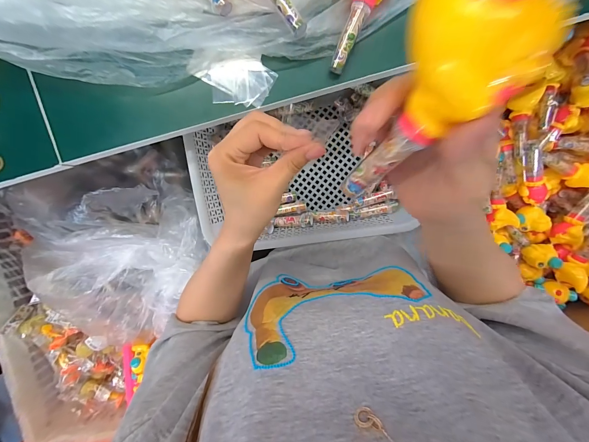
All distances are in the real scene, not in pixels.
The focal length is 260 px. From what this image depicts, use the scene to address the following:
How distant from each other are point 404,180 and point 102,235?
0.634 meters

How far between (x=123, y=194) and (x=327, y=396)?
0.599 meters

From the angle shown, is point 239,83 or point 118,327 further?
point 118,327

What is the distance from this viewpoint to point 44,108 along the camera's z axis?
1.157 ft

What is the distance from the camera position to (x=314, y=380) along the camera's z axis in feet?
0.649

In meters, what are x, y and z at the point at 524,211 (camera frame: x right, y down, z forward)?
(0.503, -0.022, 0.568)

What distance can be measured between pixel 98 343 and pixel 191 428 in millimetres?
748

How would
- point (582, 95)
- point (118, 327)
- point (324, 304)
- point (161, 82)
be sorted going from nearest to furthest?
point (324, 304) → point (161, 82) → point (582, 95) → point (118, 327)

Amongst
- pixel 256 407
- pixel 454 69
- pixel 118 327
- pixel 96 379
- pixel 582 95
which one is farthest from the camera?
pixel 96 379

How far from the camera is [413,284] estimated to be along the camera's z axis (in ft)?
0.834

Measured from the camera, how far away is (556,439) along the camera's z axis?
156mm

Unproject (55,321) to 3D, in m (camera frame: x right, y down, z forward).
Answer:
(-0.675, 0.283, 0.733)

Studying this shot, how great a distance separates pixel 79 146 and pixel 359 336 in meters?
0.425

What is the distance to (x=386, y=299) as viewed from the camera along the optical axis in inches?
9.29

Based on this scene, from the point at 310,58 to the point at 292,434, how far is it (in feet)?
1.244

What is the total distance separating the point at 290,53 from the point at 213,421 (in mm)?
378

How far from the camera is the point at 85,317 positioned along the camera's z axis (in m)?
0.649

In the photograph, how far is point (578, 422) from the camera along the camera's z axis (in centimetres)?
16.3

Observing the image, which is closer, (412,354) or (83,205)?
(412,354)

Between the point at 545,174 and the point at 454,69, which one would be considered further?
the point at 545,174

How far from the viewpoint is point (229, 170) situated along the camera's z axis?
206mm

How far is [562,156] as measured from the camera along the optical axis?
1.696ft

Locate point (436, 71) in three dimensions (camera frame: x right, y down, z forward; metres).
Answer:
(0.064, -0.068, 0.118)
